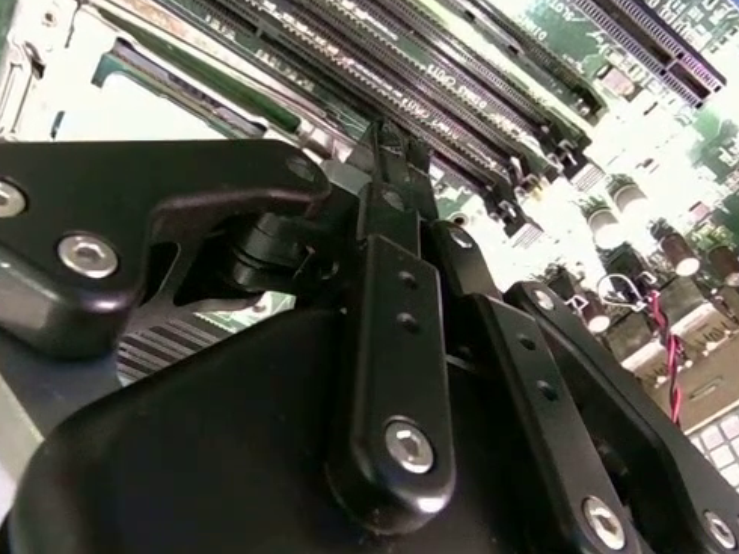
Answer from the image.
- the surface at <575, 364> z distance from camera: 11 centimetres.
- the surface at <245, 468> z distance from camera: 6 centimetres.
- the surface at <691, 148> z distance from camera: 16 centimetres.
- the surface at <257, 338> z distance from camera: 8 centimetres.
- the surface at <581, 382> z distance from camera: 11 centimetres.
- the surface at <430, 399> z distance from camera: 8 centimetres.
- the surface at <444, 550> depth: 7 centimetres.
